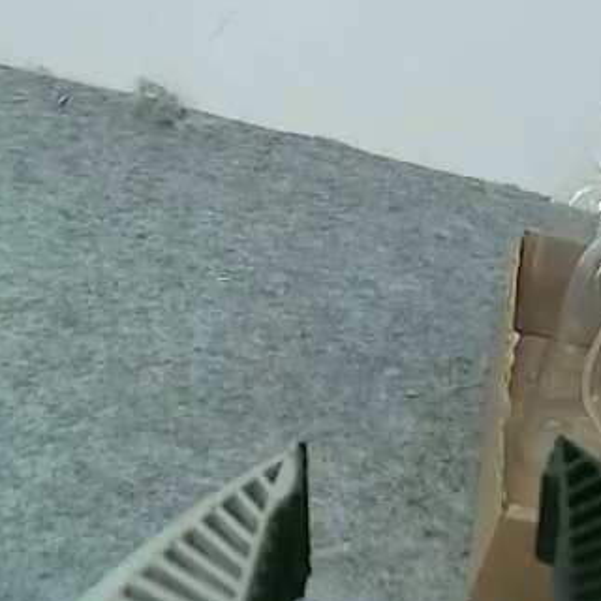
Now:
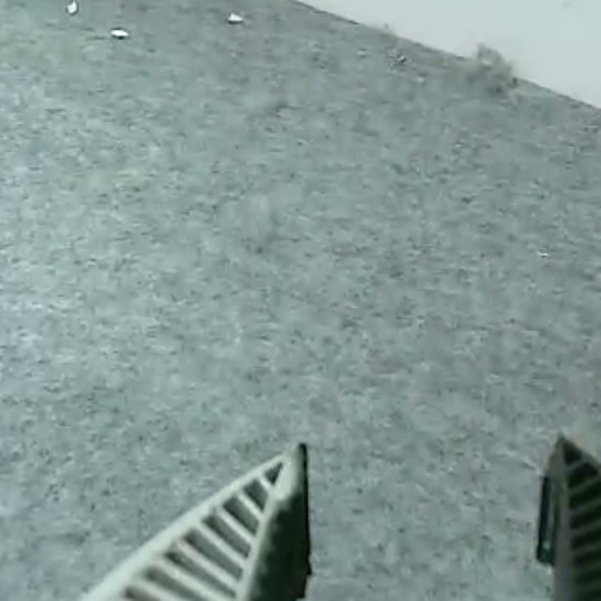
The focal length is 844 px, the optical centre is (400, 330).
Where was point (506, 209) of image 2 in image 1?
[183, 240]
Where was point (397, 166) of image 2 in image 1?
[64, 211]
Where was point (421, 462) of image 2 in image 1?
[111, 510]
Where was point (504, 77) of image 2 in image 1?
[171, 109]
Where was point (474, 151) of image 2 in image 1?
[146, 186]
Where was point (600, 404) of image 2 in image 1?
[289, 415]
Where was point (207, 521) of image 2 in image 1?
on the gripper
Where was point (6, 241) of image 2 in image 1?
out of view
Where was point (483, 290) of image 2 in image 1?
[165, 323]
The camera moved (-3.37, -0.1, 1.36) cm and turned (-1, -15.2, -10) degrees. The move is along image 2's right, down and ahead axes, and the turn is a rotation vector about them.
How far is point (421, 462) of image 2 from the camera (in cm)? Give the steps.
Match in image 1: (111, 510)
Lens distortion: small
With the camera's turn undone = (111, 510) rotated by (1, 15.2, 10) degrees = (321, 454)
Shift in x = 321 - 421 = -100 px
Pixels from centre = 321 - 400 = -79 px
Depth = (focal length * move right - pixels from centre * move ahead) / shift = (844 * (-3.37) - (-79) * 1.36) / (-100) = (-2844.28 - (-107.44)) / (-100) = -2736.84 / (-100) = 27.4 cm
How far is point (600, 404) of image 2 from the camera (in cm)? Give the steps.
Match in image 1: (289, 415)
Lens distortion: small
With the camera's turn undone = (289, 415) rotated by (1, 15.2, 10) degrees = (501, 399)
Shift in x = 501 - 600 = -99 px
Pixels from centre = 501 - 400 = 101 px
Depth = (focal length * move right - pixels from centre * move ahead) / shift = (844 * (-3.37) - 101 * 1.36) / (-99) = (-2844.28 - 137.36) / (-99) = -2981.64 / (-99) = 30.1 cm
